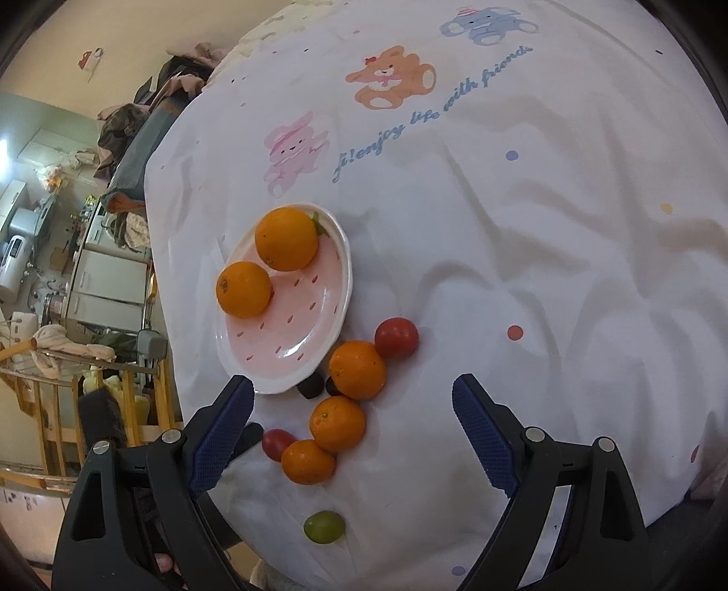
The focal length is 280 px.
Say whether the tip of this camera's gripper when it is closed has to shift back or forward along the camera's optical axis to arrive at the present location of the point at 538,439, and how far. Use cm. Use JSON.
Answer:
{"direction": "back", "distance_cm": 6.4}

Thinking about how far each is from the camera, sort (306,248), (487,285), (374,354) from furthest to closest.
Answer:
(306,248), (374,354), (487,285)

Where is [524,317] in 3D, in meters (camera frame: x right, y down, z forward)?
(0.105, 0.009, 0.149)

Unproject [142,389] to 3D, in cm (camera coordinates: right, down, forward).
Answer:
(-163.1, 67.2, 164.6)

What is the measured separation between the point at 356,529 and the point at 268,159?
0.450 meters

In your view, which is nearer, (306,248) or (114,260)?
(306,248)

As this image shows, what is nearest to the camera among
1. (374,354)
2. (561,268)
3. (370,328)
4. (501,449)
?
(501,449)

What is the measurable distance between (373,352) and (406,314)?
0.037 metres

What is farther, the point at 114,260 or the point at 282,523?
the point at 114,260

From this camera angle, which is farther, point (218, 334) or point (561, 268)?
point (218, 334)

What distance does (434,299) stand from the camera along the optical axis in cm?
19.2

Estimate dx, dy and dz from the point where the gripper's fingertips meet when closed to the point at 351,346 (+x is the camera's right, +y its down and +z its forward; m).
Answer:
(-0.002, -0.005, 0.069)

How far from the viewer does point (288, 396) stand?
25.2cm

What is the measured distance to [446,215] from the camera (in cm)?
19.6

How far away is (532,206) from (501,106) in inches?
4.09

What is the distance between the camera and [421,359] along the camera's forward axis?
18.6 cm

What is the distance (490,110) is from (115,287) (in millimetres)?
2811

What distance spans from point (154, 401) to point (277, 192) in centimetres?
190.4

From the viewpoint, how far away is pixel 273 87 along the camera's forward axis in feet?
1.331

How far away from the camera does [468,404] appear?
95mm

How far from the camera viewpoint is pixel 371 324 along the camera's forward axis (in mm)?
220

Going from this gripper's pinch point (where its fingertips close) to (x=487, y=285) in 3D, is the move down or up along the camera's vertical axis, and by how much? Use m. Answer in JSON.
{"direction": "up", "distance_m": 0.048}

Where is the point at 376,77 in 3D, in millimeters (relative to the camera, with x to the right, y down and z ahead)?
(29, -282, 267)

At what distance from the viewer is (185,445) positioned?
6.6 cm

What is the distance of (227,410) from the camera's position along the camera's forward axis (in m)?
0.086

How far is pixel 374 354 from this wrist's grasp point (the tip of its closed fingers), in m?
0.065

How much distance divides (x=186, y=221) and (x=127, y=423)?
1478 mm
